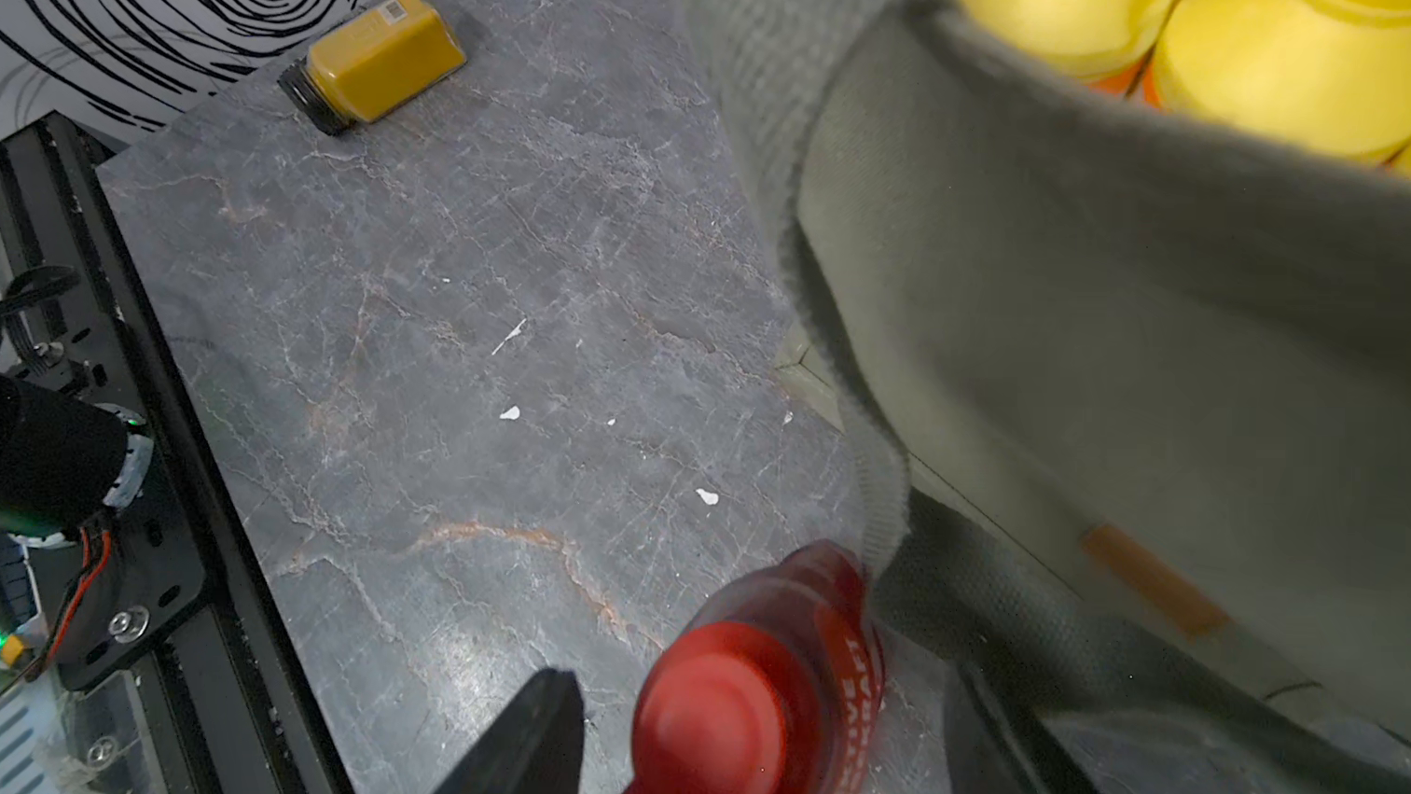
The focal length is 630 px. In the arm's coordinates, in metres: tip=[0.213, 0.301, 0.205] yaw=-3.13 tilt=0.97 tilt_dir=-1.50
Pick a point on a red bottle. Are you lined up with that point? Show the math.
Red bottle: at (754, 727)
Going straight down, the gripper lands at: (764, 693)
Offset right in the image ≈ 0.000 m
Offset up in the image ≈ -0.004 m
Image right, in the arm's axes = (cos(yaw), sin(yaw)) = (cos(-3.13), sin(-3.13)) = (-1.000, -0.012)
Image up, in the arm's axes = (-sin(yaw), cos(yaw)) = (0.012, -1.000)
Move = offset right × image right + offset up × image up = 0.000 × (-1.000, -0.012) + (-0.004) × (0.012, -1.000) = (0.000, 0.004) m
Target = tip + move = (0.213, 0.301) + (0.000, 0.004) = (0.213, 0.305) m
Length of the move = √(0.000² + 0.004²) = 0.004 m
Lined up (within 0.02 m)? 0.004 < 0.02, so yes
